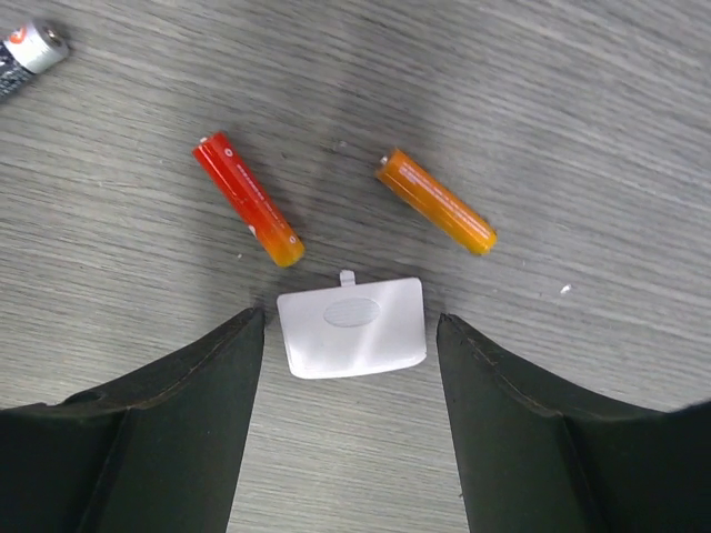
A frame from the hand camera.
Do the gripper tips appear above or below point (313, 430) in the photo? Above.
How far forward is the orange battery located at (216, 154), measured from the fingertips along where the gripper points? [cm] 1.7 cm.
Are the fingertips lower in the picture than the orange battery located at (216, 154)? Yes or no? Yes.
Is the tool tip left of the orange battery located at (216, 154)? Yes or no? No.
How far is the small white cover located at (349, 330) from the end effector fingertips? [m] 0.005 m.
